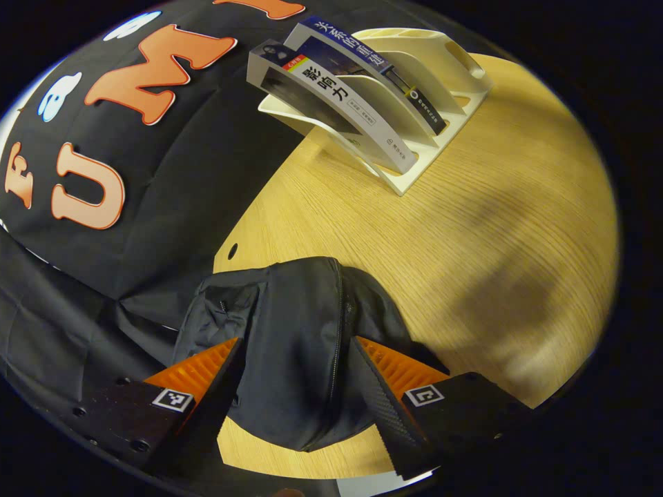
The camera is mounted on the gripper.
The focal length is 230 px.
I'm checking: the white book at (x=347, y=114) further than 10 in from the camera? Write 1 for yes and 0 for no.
0
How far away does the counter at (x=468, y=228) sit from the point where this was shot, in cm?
18.9 cm
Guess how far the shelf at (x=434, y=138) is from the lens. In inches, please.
9.5 in
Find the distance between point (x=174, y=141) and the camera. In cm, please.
41.8 cm
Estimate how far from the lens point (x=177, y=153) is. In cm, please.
44.7 cm
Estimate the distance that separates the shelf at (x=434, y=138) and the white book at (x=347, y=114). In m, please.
0.133 m
